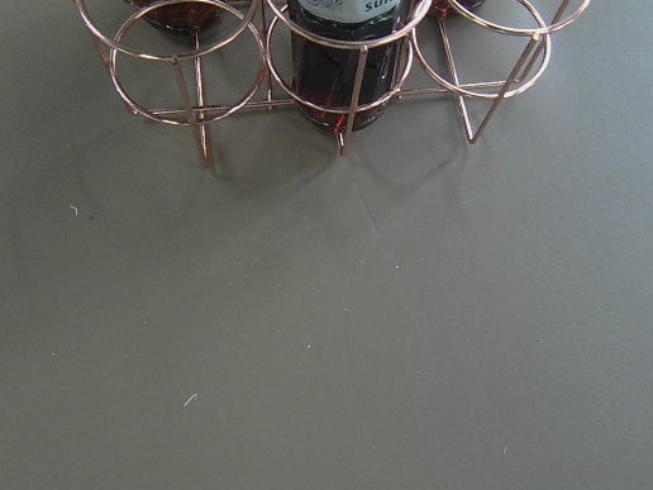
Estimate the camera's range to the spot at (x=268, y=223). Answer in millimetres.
372

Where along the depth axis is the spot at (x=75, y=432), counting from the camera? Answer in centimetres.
32.5

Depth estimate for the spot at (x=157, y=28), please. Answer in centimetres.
41.0

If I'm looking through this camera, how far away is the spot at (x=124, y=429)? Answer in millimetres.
327

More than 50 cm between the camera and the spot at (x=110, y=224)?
no

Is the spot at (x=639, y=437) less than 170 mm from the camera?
no

